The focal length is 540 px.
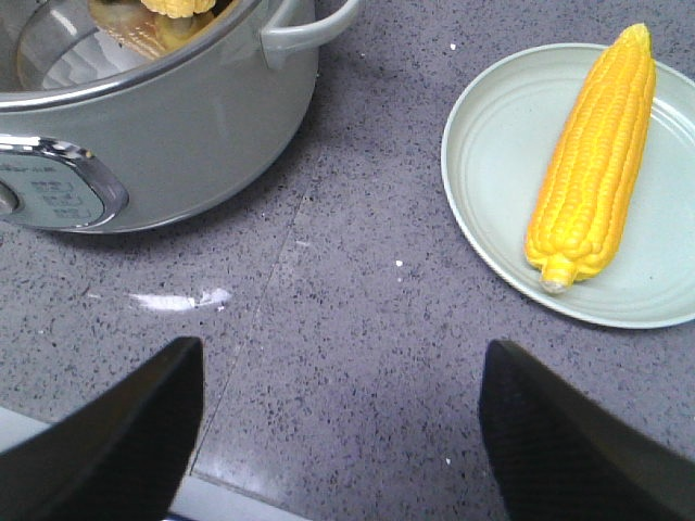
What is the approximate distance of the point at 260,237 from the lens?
0.341 meters

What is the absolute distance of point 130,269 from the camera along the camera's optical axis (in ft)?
1.086

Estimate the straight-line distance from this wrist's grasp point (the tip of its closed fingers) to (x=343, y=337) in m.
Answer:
0.198

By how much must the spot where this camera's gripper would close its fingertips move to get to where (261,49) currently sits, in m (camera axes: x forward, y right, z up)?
(0.134, -0.041, 0.122)

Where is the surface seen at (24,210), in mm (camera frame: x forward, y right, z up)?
(267, -159, 17)

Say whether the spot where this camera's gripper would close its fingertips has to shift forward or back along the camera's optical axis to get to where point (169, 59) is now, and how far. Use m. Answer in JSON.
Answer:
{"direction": "forward", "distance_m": 0.107}

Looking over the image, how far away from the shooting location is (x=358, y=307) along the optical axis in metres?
0.324

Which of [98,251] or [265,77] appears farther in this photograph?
[98,251]

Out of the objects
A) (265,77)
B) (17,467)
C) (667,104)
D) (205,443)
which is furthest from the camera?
(667,104)

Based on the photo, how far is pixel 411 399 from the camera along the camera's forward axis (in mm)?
303

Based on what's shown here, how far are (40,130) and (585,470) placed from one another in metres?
0.234

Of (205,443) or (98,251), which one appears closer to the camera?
(205,443)

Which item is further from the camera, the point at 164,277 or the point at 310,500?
the point at 164,277

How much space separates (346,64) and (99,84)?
8.49 inches

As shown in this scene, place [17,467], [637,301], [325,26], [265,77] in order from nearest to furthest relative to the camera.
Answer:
[17,467] → [325,26] → [265,77] → [637,301]

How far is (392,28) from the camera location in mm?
414

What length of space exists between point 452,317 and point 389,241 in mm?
61

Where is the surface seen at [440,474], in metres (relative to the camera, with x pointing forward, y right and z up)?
(0.288, 0.049, -0.122)

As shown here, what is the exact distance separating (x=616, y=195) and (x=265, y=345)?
21.5 cm

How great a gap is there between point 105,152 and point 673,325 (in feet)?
0.986

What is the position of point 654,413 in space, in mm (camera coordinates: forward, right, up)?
(302, 170, -94)

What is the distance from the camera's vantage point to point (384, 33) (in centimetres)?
41.3

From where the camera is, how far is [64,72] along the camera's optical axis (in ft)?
1.138

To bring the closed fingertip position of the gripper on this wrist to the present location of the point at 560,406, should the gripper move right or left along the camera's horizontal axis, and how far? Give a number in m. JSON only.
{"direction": "right", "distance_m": 0.035}

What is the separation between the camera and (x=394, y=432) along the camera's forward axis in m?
0.296

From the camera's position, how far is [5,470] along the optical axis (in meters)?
0.068

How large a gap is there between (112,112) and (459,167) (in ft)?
0.684
